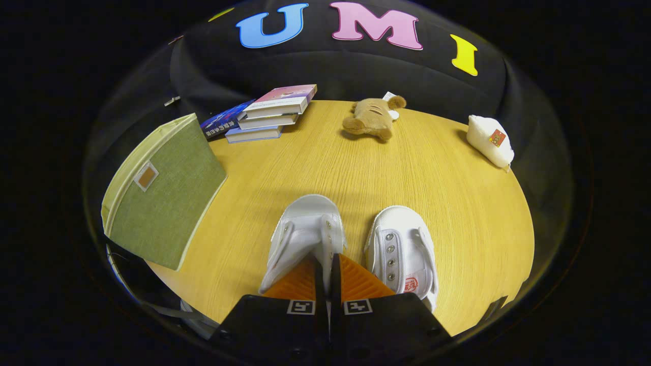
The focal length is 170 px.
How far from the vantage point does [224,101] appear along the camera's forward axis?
66.1 centimetres

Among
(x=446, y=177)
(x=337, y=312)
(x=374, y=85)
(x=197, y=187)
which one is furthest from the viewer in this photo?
(x=374, y=85)

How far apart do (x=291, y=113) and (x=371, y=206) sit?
299mm

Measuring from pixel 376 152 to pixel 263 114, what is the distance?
0.289 metres

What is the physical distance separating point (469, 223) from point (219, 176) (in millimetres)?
491

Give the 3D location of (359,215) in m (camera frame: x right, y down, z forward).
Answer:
(0.043, 0.044, 0.244)

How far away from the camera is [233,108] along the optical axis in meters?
0.459

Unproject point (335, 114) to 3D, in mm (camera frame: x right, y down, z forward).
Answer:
(14, -272, 478)

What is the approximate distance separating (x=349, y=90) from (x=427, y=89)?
332 millimetres

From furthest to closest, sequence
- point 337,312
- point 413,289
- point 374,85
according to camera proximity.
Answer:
point 374,85, point 413,289, point 337,312

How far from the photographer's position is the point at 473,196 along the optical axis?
9.64 inches

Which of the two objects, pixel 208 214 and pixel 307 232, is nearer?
pixel 307 232

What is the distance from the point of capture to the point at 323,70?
0.499 metres

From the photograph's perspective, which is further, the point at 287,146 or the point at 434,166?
the point at 287,146

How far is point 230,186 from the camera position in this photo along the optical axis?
30.1cm

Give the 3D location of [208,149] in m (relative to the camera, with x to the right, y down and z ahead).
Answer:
(-0.232, -0.086, 0.247)

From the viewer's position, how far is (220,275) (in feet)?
0.602

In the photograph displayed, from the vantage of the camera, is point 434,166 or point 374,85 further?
point 374,85

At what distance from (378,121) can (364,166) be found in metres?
0.140

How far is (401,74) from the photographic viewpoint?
17.87 inches

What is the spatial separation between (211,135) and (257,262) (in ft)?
1.479

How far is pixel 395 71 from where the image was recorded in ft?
1.470

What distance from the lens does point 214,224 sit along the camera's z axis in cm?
24.4
